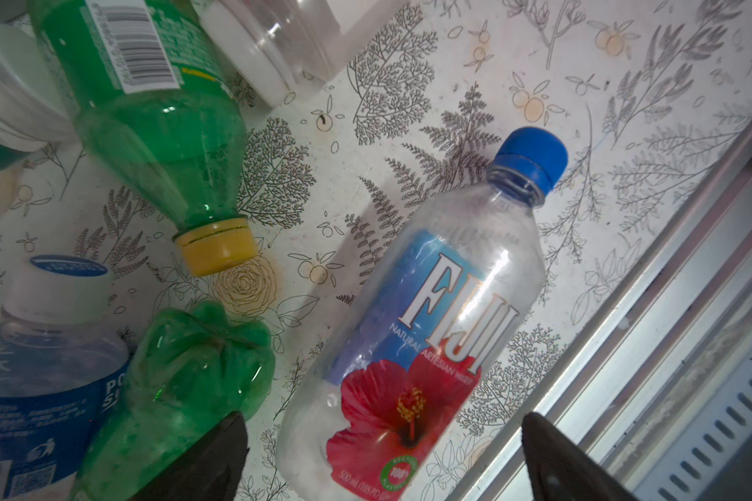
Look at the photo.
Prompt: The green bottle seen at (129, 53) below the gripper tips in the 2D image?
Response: No

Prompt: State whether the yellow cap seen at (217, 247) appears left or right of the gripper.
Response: Left

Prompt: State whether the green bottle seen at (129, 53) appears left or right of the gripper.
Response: Left

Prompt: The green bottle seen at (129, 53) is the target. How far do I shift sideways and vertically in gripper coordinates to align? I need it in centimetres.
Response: Left: 8.9 centimetres, up: 10.6 centimetres

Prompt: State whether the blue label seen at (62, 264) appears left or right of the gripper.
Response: Left

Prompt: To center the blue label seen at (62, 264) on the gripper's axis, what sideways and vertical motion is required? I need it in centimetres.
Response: Left: 14.4 centimetres, up: 3.2 centimetres

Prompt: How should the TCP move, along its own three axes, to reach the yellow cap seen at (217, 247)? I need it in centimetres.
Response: Left: 7.2 centimetres, up: 4.0 centimetres, forward: 5.3 centimetres

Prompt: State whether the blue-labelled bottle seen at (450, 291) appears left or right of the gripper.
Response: Right

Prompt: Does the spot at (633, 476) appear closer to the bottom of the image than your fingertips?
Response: Yes

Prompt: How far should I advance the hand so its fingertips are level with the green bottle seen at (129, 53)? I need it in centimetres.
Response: 6.1 centimetres

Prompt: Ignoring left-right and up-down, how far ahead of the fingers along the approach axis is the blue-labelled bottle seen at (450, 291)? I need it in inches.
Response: 1.2 inches

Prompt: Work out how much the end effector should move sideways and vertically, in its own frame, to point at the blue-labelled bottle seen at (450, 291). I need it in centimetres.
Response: Right: 2.5 centimetres, up: 3.2 centimetres

